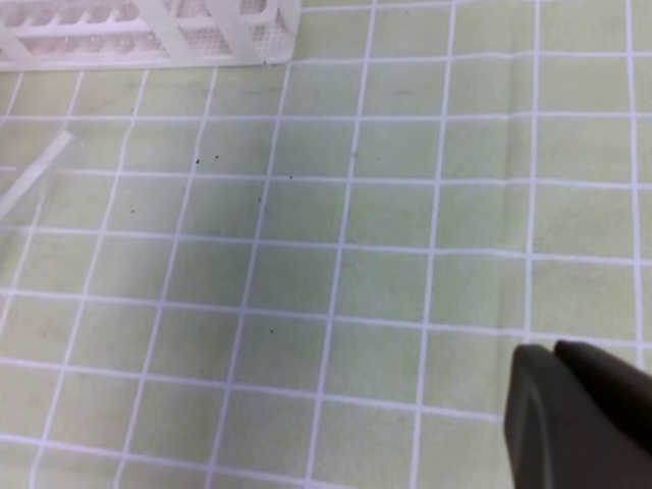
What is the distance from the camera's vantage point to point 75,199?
374 mm

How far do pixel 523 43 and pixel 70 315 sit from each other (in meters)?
0.292

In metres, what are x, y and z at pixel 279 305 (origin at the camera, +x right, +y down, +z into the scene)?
(-0.019, 0.023, 0.322)

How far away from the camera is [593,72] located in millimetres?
331

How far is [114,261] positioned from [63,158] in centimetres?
8.4

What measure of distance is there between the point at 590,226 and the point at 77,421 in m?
0.275

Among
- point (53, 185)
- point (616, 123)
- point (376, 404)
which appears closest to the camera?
point (376, 404)

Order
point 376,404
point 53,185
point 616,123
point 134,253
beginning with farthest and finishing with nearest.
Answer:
point 53,185, point 134,253, point 616,123, point 376,404

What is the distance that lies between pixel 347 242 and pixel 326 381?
0.073 m

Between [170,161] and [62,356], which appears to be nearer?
[62,356]

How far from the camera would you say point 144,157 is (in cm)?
37.5

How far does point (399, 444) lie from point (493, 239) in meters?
0.110

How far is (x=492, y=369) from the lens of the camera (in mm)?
288

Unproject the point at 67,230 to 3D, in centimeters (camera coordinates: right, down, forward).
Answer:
(-14.6, -1.8, 36.7)

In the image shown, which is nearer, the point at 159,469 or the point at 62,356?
the point at 159,469

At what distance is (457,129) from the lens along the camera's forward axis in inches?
13.22

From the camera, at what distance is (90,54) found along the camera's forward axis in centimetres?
40.4

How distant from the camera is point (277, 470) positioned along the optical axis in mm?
292

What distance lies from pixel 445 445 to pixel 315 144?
176 millimetres

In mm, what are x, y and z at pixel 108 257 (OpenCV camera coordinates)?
(-118, -3, 354)

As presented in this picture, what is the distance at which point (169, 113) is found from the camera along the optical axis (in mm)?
382

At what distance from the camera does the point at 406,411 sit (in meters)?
0.289

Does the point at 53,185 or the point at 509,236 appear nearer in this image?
the point at 509,236
